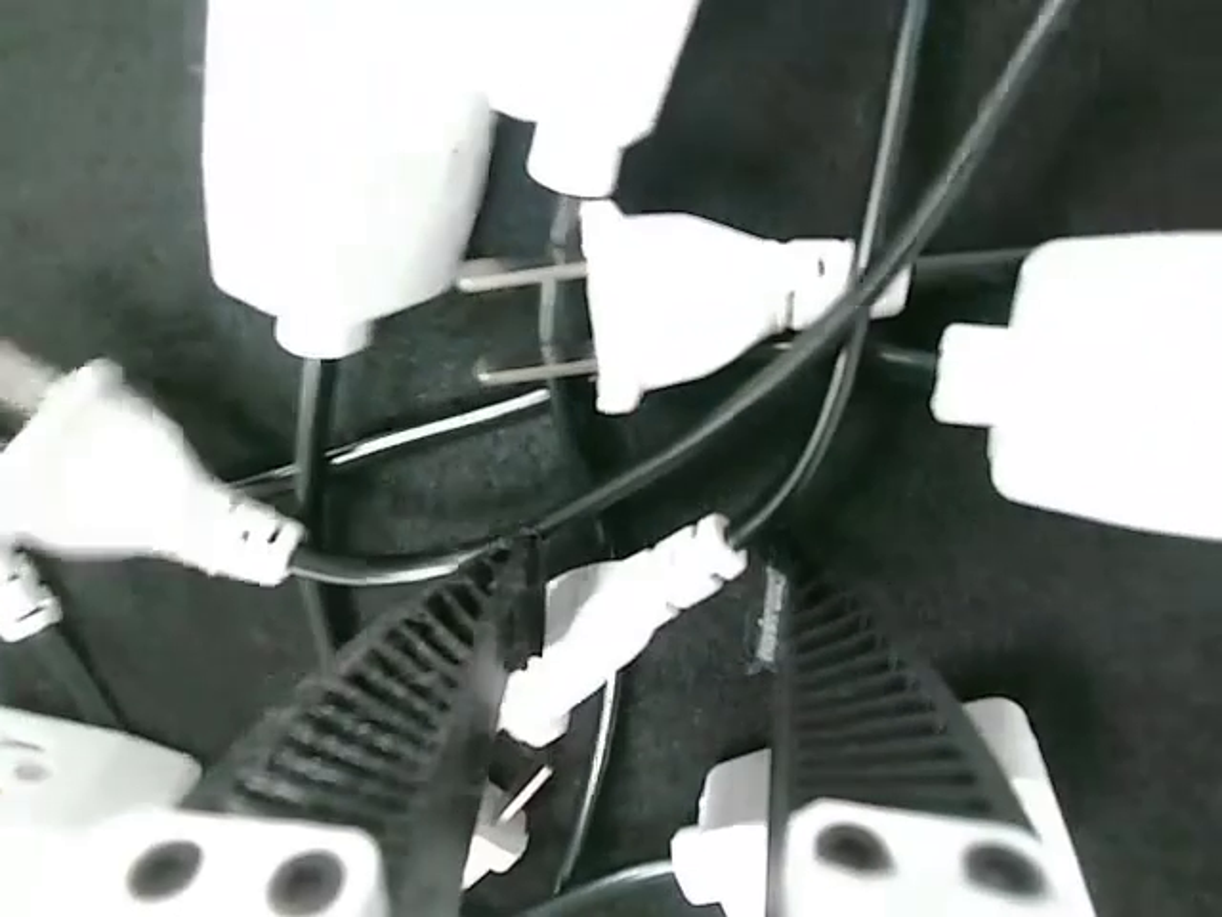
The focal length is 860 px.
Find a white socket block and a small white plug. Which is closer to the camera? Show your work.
White socket block: at (344, 172), depth ≈ 9.4 cm
Small white plug: at (613, 616), depth ≈ 12.3 cm
Comparison: 9.4 < 12.3
Closer to the camera: white socket block
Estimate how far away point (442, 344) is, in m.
0.125
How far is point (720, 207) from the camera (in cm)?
11.1
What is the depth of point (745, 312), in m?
0.102
